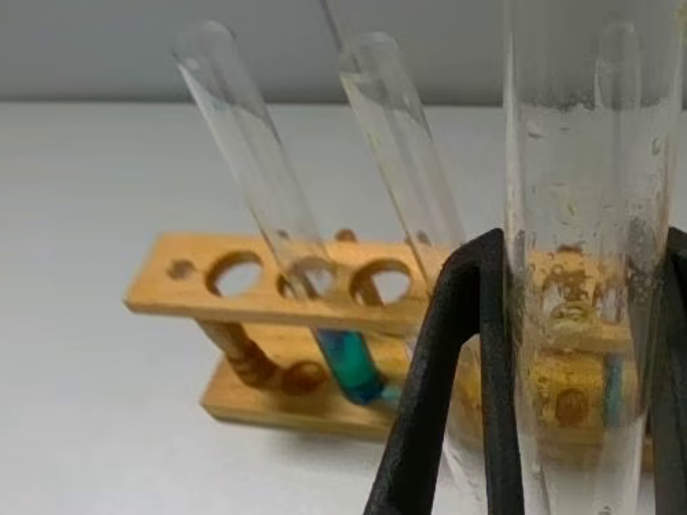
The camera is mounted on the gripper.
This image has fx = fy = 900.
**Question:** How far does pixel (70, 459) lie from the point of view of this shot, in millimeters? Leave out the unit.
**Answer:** 424

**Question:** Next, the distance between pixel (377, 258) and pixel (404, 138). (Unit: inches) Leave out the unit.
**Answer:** 3.0

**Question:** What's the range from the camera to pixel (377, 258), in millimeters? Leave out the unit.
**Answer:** 323

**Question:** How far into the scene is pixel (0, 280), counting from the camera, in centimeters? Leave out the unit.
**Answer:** 53.1

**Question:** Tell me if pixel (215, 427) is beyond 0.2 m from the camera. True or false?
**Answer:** true

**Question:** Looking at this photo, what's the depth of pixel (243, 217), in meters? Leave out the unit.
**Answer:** 0.509

